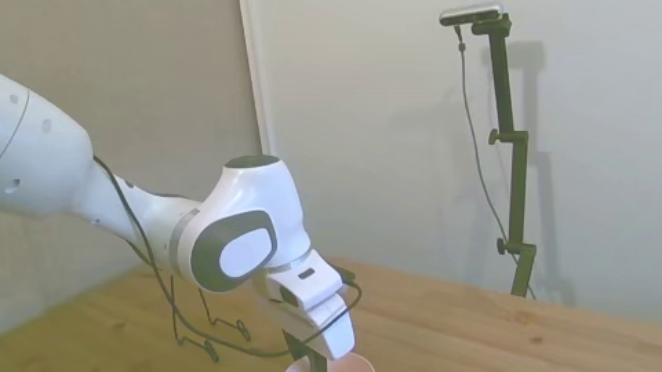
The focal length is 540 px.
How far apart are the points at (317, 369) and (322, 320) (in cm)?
13.3
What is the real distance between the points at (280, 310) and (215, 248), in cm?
19.6
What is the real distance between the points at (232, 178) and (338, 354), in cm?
24.7
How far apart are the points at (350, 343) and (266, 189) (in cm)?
21.6
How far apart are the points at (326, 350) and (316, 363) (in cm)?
7.6
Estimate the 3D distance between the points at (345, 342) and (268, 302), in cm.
14.3
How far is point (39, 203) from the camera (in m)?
0.463
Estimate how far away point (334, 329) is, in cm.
64.5
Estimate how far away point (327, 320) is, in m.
0.641
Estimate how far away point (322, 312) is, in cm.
64.2
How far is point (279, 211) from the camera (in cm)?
64.1
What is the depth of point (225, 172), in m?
0.638
